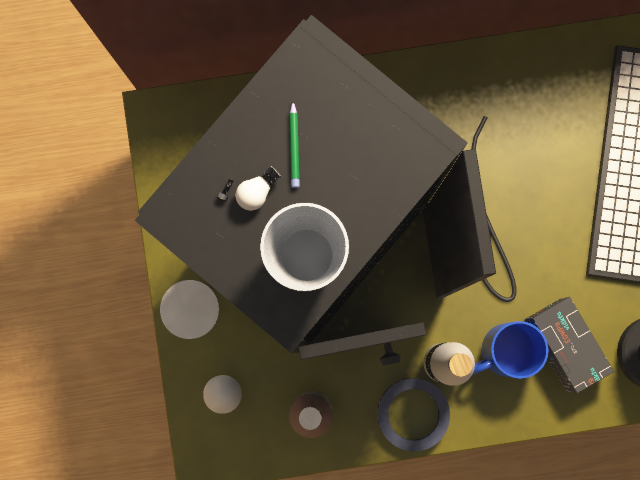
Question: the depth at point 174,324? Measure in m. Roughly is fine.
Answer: Roughly 1.7 metres.

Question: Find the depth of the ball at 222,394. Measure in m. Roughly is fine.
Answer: Roughly 1.6 metres.

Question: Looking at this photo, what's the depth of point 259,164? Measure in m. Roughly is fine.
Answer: Roughly 1.2 metres.

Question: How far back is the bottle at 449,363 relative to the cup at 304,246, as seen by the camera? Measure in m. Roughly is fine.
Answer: Roughly 0.3 metres.

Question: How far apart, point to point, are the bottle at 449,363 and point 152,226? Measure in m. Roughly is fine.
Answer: Roughly 0.5 metres.

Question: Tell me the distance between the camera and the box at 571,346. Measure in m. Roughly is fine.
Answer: Roughly 1.6 metres.

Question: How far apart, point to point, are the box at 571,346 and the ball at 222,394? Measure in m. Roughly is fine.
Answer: Roughly 0.5 metres.

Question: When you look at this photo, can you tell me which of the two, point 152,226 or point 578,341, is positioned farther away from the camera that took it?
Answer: Point 578,341.

